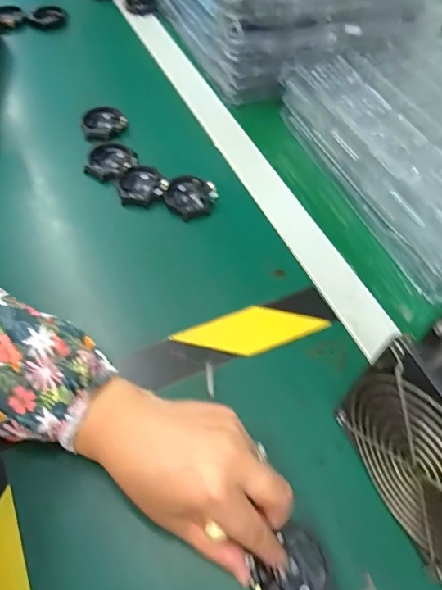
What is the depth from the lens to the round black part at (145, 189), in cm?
48.2
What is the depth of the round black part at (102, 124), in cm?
54.5
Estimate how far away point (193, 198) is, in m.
0.467
